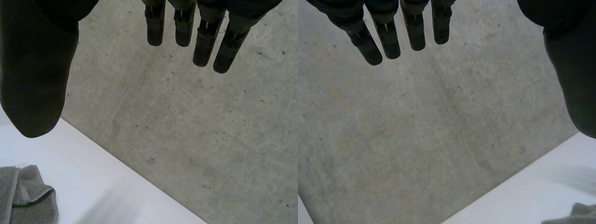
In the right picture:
I need to know which of pixel (356, 152) and pixel (545, 146) is farther from the camera. Tell me briefly. Pixel (545, 146), by depth.
Pixel (317, 82) or pixel (532, 160): which one is nearer the camera? Tell me briefly. Pixel (317, 82) sits closer.
Estimate the distance between the camera and pixel (474, 65). Tell me briefly. 29.6 inches.
Straight-line distance, pixel (545, 146) to pixel (457, 34)? Tell me briefly. 24.1 inches
I want to know how far pixel (457, 34) is from the camera. Tell me briefly. 29.3 inches or so.
depth from camera for pixel (501, 58)
Tell me briefly. About 30.8 inches.
